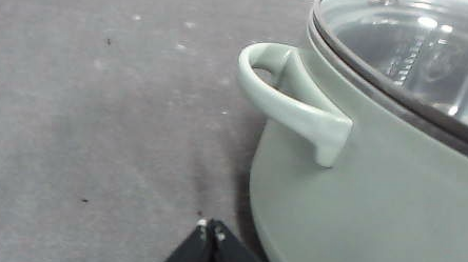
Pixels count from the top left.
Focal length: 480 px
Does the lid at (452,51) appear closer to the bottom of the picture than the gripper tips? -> no
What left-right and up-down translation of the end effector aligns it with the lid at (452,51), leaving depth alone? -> 16.8 cm right; 1.3 cm up
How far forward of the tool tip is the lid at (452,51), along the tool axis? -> 22.0 cm
